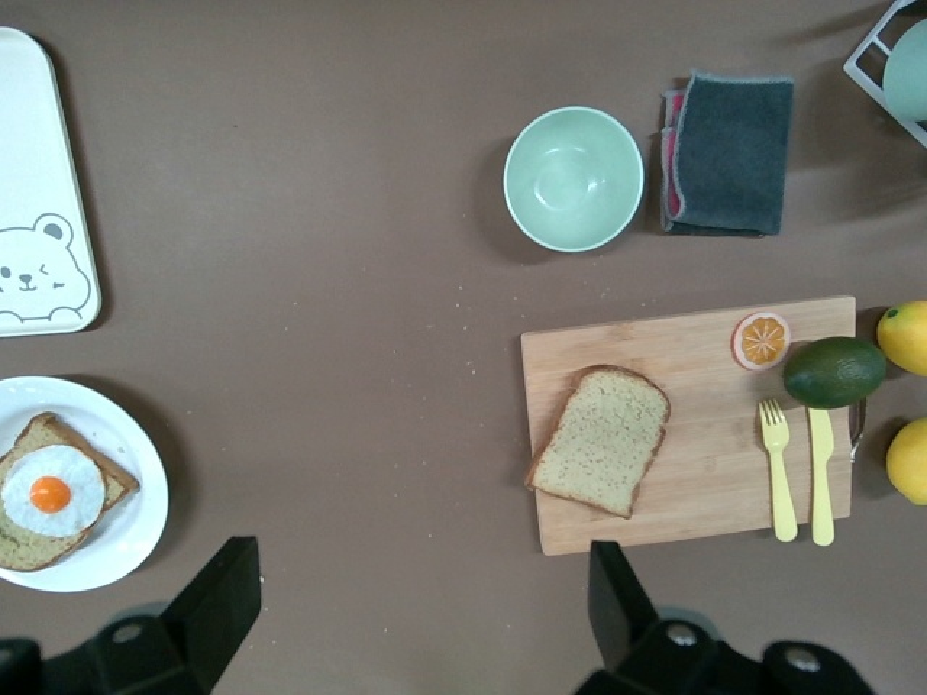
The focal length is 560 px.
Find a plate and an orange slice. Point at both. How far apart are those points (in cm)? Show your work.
Plate: at (123, 539), depth ≈ 56.2 cm
Orange slice: at (761, 336), depth ≈ 54.7 cm
Offset across the image ≈ 66.8 cm
Depth offset = 56.2 − 54.7 = 1.5 cm
Total distance = √(offset across the image² + depth offset²) = √(66.8² + 1.5²) = 66.8 cm
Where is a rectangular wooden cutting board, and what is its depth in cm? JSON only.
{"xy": [706, 484], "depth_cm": 58.2}
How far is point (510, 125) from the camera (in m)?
0.52
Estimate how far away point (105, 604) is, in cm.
60.7
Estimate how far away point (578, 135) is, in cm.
48.8
